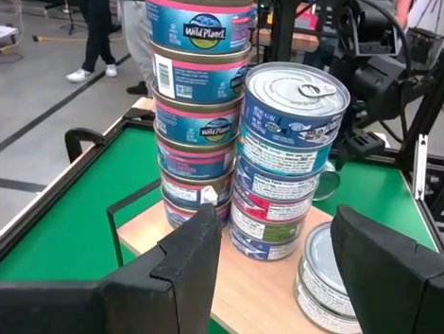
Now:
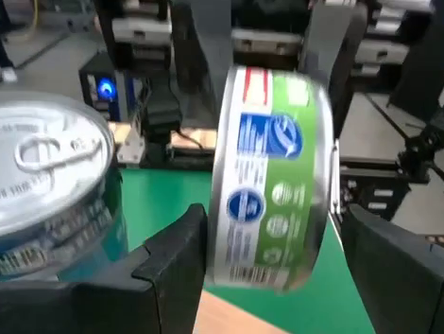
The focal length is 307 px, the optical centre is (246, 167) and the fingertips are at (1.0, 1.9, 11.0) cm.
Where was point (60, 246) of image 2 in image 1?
[327, 134]
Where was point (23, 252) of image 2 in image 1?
[319, 131]
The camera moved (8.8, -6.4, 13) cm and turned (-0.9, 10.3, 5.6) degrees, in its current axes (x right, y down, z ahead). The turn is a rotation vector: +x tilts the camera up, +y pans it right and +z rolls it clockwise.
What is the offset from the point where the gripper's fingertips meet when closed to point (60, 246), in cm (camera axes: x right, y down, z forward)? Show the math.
In image 1: (327, 134)
Lens distortion: small
Corrected for the turn = (327, 134) rotated by (0.9, -10.3, -5.6) degrees = (267, 125)
Shift in x = 267 - 60 = 207 px
Pixels from centre = 267 - 246 = 21 px
Depth = (focal length · move right - pixels from centre · move ahead) / shift = (307 · 8.8 - 21 · 13) / 207 = (2701.6 - 273) / 207 = 2428.6 / 207 = 11.7 cm
Right of the camera = (x - centre x) · depth / focal length = (60 - 246) · 11.7 / 307 = -7.1 cm
Down from the camera = (y - centre y) · depth / focal length = (246 - 167) · 11.7 / 307 = 3.0 cm
From the fingertips = (right, down, depth) - fingertips = (-7.1, 3.0, 11.7) - (1.0, 1.9, 11.0) = (-8.1, 1.1, 0.7) cm
Between the fingers? no
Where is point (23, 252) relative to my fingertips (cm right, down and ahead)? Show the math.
In image 1: (319, 131)
Lens distortion: small
Corrected for the turn = (319, 131) rotated by (0.9, -10.3, -5.6) degrees = (259, 123)
Shift in x = 259 - 23 = 236 px
Pixels from centre = 259 - 246 = 13 px
Depth = (focal length · move right - pixels from centre · move ahead) / shift = (307 · 8.8 - 13 · 13) / 236 = (2701.6 - 169) / 236 = 2532.6 / 236 = 10.7 cm
Right of the camera = (x - centre x) · depth / focal length = (23 - 246) · 10.7 / 307 = -7.8 cm
Down from the camera = (y - centre y) · depth / focal length = (252 - 167) · 10.7 / 307 = 3.0 cm
From the fingertips = (right, down, depth) - fingertips = (-7.8, 3.0, 10.7) - (1.0, 1.9, 11.0) = (-8.8, 1.1, -0.3) cm
Between the fingers? no
